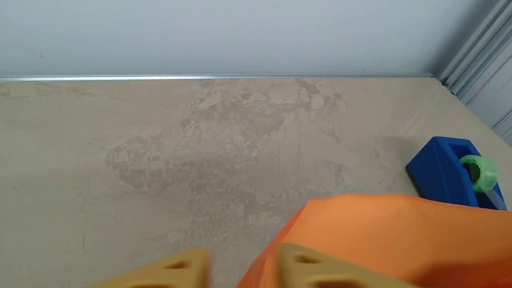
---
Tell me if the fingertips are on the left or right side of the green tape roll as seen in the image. left
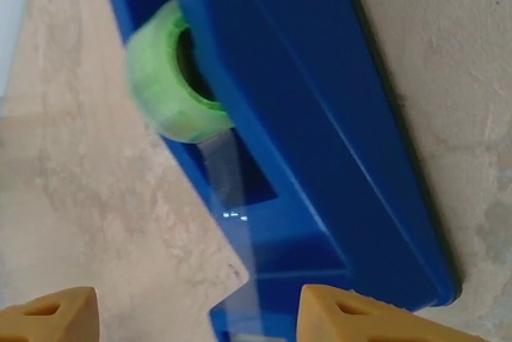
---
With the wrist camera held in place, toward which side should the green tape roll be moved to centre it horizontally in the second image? right
